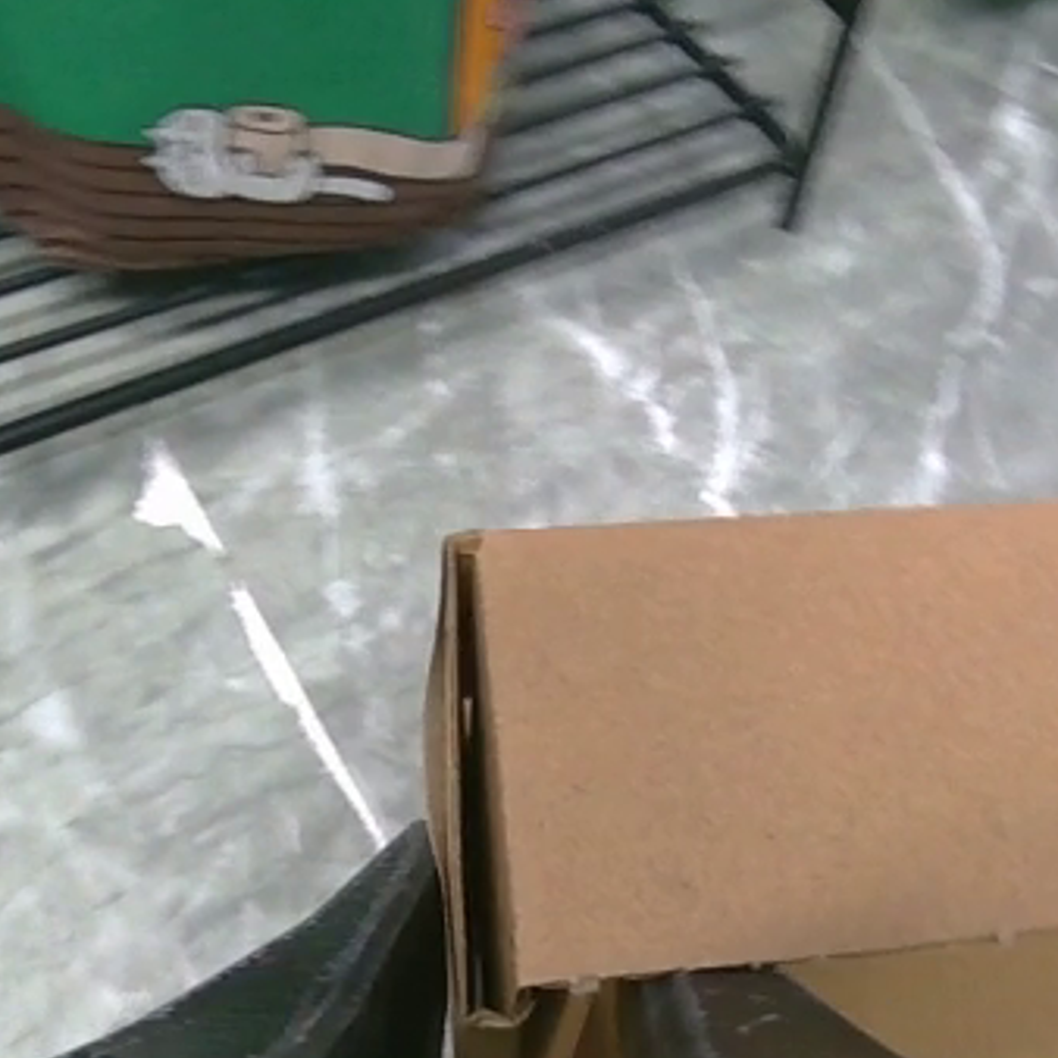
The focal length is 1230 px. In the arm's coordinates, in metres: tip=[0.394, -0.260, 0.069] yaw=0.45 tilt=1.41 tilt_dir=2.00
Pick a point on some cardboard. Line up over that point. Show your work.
Cardboard: pixel (868, 734)
Going straight down, the gripper lands at: (532, 857)
Error right in the image ≈ 0.026 m
Error up in the image ≈ -0.006 m, ignoring height (the point only appears above the landing spot because of the viewpoint)
Image right, in the arm's axes = (cos(yaw), sin(yaw)) = (cos(0.45), sin(0.45)) = (0.900, 0.435)
Image up, in the arm's axes = (-sin(yaw), cos(yaw)) = (-0.435, 0.900)
Move = error right * image right + error up * image up = 0.026 * (0.900, 0.435) + (-0.006) * (-0.435, 0.900) = (0.026, 0.006) m
New position = tip + move = (0.394, -0.260) + (0.026, 0.006) = (0.420, -0.254) m
Distance to move = sqrt(0.026^2 + 0.006^2) = 0.027 m
Lined up already (within 0.02 m)? 0.027 >= 0.02, so no
